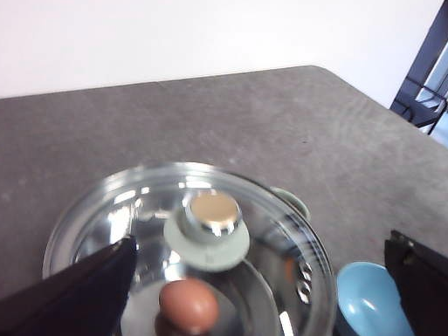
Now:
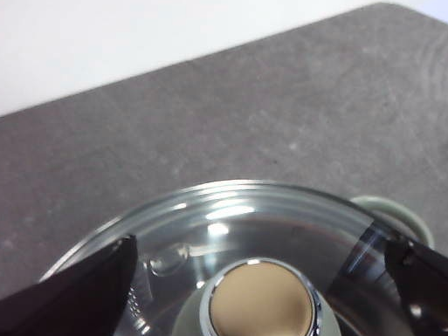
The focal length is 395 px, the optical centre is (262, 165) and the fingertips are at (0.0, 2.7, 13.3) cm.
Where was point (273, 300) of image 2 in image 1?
[221, 209]
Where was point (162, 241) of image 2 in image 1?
[150, 194]
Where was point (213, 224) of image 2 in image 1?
[182, 191]
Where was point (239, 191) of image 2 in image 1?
[200, 172]
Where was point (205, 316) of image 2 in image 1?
[189, 211]
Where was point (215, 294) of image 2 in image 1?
[192, 204]
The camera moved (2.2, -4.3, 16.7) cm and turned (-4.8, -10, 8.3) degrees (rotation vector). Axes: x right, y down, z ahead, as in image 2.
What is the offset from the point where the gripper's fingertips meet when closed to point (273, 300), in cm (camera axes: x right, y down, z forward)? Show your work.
Match in image 1: (221, 209)
Lens distortion: small
Without the rotation = (221, 209) rotated by (4.8, 10, -8.3) degrees = (294, 176)
Shift in y = 176 - 300 = -124 px
Pixels from centre = 176 - 165 = 11 px
Depth = (focal length · move down - pixels from centre · move ahead) / shift = (395 · (-4.3) - 11 · 16.7) / (-124) = (-1698.5 - 183.7) / (-124) = -1882.2 / (-124) = 15.2 cm
Right of the camera = (x - centre x) · depth / focal length = (273 - 262) · 15.2 / 395 = 0.4 cm
Down from the camera = (y - centre y) · depth / focal length = (300 - 165) · 15.2 / 395 = 5.2 cm
Offset = (right, down, depth) - fingertips = (0.4, 5.2, 15.2) - (0.0, 2.7, 13.3) = (0.4, 2.5, 1.9) cm
Is that point where the fingertips would close? no
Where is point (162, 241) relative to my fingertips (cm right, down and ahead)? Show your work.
Match in image 1: (150, 194)
Lens distortion: small
Without the rotation = (150, 194) rotated by (4.8, 10, -8.3) degrees = (225, 171)
Shift in y = 171 - 241 = -70 px
Pixels from centre = 171 - 165 = 6 px
Depth = (focal length · move down - pixels from centre · move ahead) / shift = (395 · (-4.3) - 6 · 16.7) / (-70) = (-1698.5 - 100.2) / (-70) = -1798.7 / (-70) = 25.7 cm
Right of the camera = (x - centre x) · depth / focal length = (162 - 262) · 25.7 / 395 = -6.5 cm
Down from the camera = (y - centre y) · depth / focal length = (241 - 165) · 25.7 / 395 = 4.9 cm
Offset = (right, down, depth) - fingertips = (-6.5, 4.9, 25.7) - (0.0, 2.7, 13.3) = (-6.5, 2.2, 12.4) cm
Is that point where the fingertips would close? no
